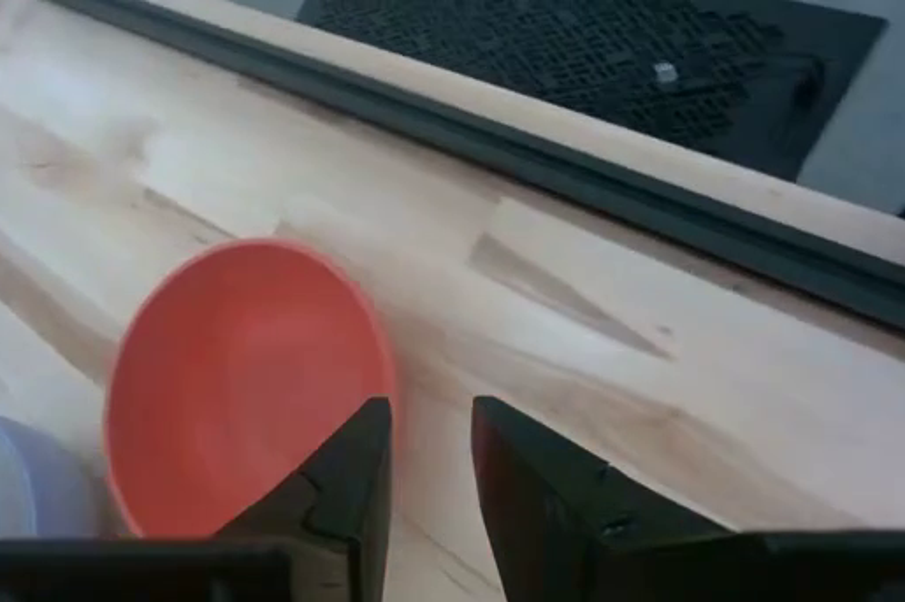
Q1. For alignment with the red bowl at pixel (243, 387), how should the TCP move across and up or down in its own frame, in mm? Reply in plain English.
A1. Aligning the claw with the red bowl at pixel (243, 387) in the tool frame takes 86 mm left and 93 mm down.

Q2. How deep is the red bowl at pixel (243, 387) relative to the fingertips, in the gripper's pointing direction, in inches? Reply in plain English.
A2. Along the gripper's pointing direction, the red bowl at pixel (243, 387) lies ahead of the fingertips by 7.5 in.

